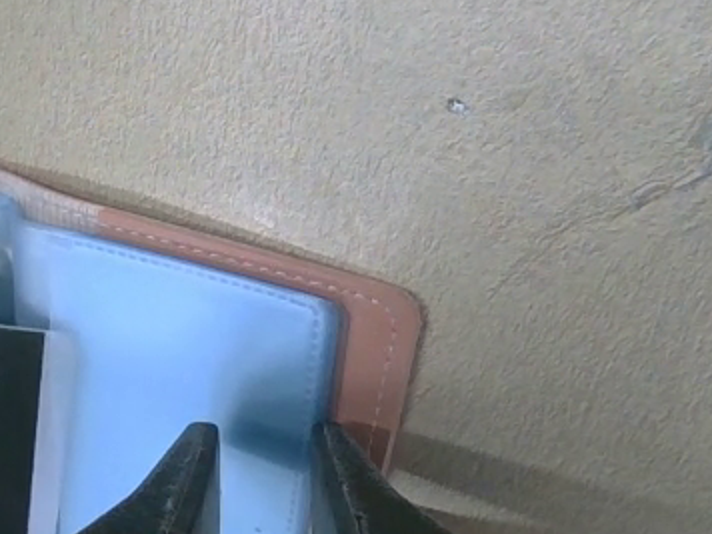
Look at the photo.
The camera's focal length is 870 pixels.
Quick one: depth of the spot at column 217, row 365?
~15.0 cm
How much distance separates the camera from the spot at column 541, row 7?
~11.8 cm
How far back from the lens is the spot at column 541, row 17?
~11.9 cm
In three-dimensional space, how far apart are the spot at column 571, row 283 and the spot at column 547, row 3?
~3.8 cm
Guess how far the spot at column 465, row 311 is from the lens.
~13.6 cm
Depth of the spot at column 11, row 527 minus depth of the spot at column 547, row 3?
~4.8 cm
